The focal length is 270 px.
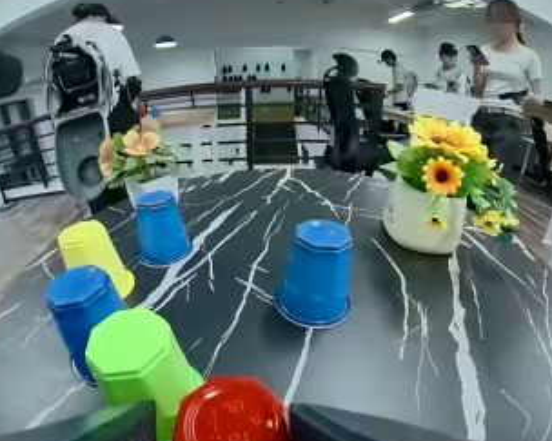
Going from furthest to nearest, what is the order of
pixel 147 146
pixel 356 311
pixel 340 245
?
pixel 147 146 > pixel 356 311 > pixel 340 245

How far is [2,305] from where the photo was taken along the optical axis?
222 mm

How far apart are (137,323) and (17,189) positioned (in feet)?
14.492

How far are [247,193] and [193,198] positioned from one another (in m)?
0.106

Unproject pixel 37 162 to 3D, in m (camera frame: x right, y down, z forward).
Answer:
(-3.144, -0.934, 2.866)

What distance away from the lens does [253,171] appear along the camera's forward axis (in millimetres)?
670

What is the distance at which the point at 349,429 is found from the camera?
7.1cm

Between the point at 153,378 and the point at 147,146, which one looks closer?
the point at 153,378

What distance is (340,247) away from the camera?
0.222 meters

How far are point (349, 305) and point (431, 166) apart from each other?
159 mm

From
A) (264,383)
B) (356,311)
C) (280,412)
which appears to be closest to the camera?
(280,412)

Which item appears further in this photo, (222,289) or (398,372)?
(222,289)

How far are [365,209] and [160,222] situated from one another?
345 mm

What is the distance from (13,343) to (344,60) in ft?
7.725

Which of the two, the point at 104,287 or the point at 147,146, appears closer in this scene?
the point at 104,287

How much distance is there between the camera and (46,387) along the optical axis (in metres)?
0.149

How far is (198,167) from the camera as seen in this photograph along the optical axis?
1882mm

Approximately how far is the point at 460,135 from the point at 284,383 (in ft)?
1.132

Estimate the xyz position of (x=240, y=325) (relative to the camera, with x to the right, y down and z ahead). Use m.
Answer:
(-0.031, 0.096, 0.237)

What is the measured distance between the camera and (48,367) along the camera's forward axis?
16.6 centimetres

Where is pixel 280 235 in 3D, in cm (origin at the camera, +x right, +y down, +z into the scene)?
(0.7, 2.0, 39.1)

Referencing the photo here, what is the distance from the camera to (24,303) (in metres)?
0.230

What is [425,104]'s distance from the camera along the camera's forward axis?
8.312 feet
